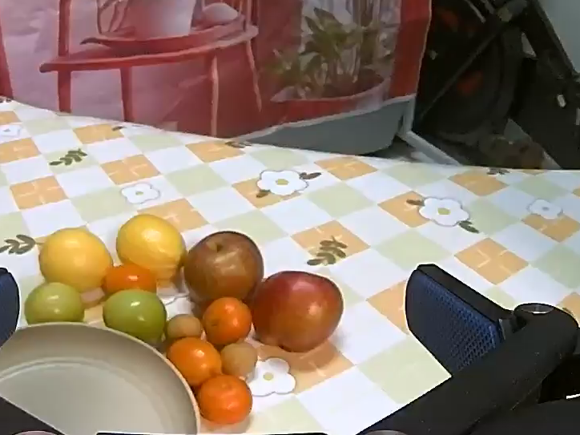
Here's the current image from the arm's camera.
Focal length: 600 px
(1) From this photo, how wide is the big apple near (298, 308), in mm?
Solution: about 67 mm
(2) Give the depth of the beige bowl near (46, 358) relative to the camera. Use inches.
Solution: about 16.3 in
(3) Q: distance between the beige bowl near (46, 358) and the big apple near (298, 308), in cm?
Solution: about 19.0 cm
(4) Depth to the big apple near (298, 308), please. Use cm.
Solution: about 41.1 cm
